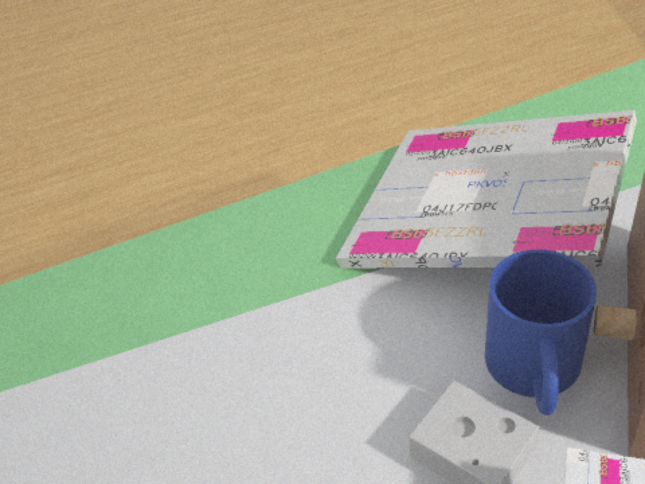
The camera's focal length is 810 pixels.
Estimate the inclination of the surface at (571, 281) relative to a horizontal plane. 90°.
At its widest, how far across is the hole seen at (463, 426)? 1.6 cm.
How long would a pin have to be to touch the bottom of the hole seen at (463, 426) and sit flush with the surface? 0.5 cm.
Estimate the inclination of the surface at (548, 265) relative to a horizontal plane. 90°.
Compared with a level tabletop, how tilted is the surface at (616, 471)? 0°.
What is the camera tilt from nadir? 46°.
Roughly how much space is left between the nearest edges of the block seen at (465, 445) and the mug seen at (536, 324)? 0.8 cm.
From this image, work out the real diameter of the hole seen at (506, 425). 1.2 cm.
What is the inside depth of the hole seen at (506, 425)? 0.5 cm.
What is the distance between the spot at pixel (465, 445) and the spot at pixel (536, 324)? 8.8 cm.
